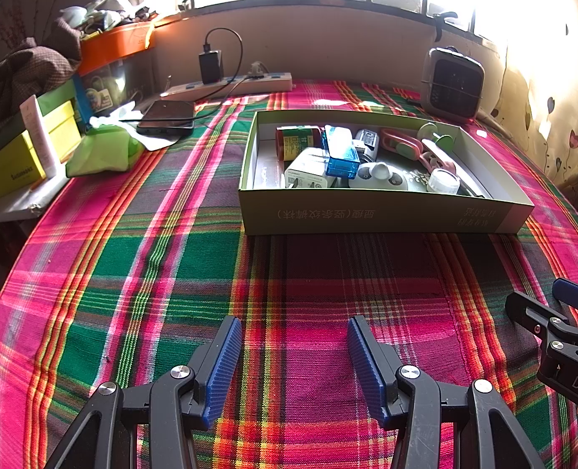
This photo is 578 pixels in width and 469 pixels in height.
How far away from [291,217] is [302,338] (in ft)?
0.231

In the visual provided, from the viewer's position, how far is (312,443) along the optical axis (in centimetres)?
8.2

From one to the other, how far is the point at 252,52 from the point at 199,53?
0.443 feet

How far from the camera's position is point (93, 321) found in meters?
0.121

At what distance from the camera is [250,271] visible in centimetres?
14.8

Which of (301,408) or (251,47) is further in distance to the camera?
(251,47)

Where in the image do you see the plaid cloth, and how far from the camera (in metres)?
(159, 264), 0.152 metres

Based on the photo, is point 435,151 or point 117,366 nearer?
point 117,366

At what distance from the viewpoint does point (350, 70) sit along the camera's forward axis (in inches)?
20.08

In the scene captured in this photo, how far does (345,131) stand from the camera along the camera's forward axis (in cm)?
19.5

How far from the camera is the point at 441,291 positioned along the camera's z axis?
13.4 cm

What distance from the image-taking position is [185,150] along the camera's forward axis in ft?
0.853

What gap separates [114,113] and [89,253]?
21.5 cm

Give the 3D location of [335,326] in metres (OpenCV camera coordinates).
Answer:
(0.023, 0.046, 0.122)

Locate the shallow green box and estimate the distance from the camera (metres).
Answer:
[381,219], 0.156 metres

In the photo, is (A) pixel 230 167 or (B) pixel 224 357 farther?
(A) pixel 230 167

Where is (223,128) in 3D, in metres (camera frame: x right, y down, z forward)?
(-0.079, -0.131, 0.290)

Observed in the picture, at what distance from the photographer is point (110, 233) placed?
175mm

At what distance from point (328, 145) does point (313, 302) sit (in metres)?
0.110
